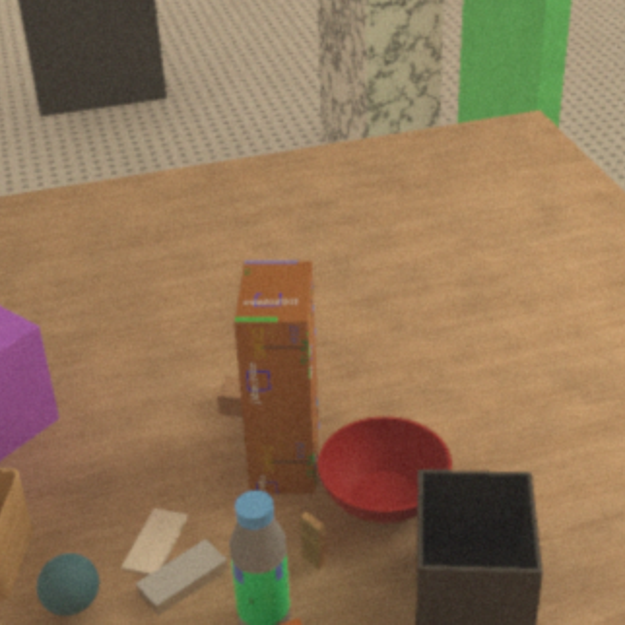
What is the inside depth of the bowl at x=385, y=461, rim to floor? 4.5 centimetres
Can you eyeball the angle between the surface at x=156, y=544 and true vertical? 90 deg
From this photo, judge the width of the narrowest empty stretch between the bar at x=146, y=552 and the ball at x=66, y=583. 3.0 centimetres
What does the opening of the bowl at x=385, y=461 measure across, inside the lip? 12.0 centimetres
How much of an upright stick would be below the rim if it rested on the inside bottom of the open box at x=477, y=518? 9.3 centimetres
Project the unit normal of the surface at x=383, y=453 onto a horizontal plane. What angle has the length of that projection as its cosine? 41 deg
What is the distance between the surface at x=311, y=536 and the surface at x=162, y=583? 13.6 centimetres
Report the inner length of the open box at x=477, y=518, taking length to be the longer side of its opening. 10.4 centimetres
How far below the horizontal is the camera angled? 36 deg
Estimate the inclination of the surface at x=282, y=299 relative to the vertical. 90 deg
